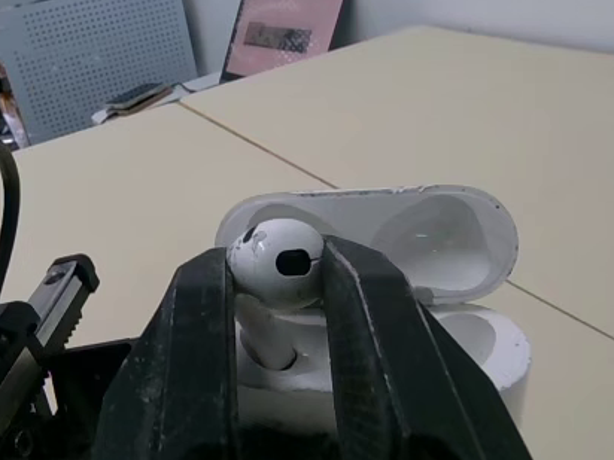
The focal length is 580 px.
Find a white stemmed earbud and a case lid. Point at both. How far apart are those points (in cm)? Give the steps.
White stemmed earbud: at (276, 258), depth ~ 9.6 cm
Case lid: at (449, 235), depth ~ 10.1 cm
Difference in the image plane ~ 3.1 cm
Depth difference = 10.1 - 9.6 = 0.5 cm
Total distance = sqrt(difference in the image plane**2 + depth difference**2) = sqrt(3.1**2 + 0.5**2) = 3.1 cm
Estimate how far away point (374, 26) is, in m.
0.884
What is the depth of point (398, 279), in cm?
7.7
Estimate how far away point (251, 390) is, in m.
0.097
